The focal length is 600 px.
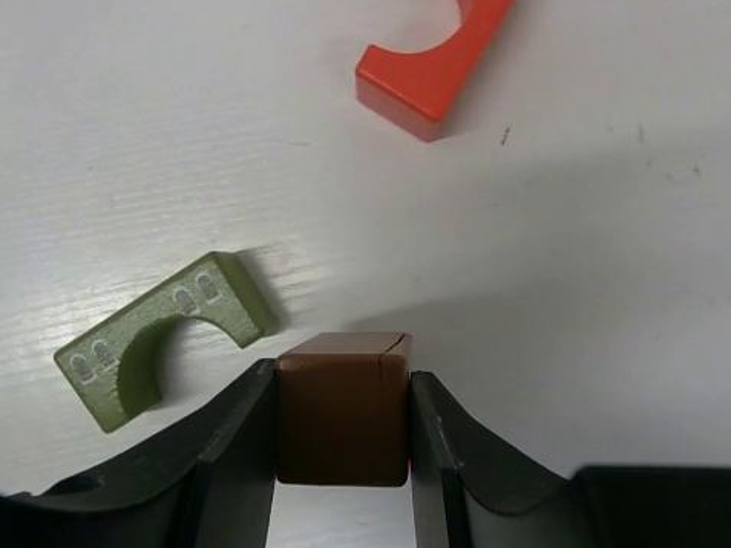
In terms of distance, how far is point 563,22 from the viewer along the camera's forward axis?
0.209 m

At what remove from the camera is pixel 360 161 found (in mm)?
209

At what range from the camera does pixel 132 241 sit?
0.688ft

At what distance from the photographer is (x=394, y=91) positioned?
0.590 feet

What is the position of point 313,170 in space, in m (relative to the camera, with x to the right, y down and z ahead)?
(-0.018, -0.035, 0.209)

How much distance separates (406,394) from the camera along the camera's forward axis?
5.25 inches

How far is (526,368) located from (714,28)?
0.435 feet

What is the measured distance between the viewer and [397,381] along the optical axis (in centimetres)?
13.5

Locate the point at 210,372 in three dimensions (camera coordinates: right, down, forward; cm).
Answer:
(-5.4, 3.5, 20.9)

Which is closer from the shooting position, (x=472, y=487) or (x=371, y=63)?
(x=472, y=487)

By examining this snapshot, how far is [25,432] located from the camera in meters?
0.210

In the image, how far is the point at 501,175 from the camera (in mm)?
209

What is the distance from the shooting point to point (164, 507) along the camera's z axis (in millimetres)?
64

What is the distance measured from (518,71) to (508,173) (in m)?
0.035

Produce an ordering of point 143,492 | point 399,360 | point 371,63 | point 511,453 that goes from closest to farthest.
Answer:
point 143,492 → point 511,453 → point 399,360 → point 371,63

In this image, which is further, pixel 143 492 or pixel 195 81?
pixel 195 81

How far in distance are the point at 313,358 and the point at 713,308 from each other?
0.151 m

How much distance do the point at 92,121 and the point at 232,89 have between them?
0.050 m

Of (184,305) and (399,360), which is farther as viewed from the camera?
(184,305)

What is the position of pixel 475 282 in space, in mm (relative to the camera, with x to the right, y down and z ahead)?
(38, 3, 209)

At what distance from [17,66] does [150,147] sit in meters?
0.054

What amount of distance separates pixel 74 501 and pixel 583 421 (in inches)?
7.24

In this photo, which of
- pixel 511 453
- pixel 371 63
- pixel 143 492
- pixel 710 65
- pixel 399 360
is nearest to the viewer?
pixel 143 492
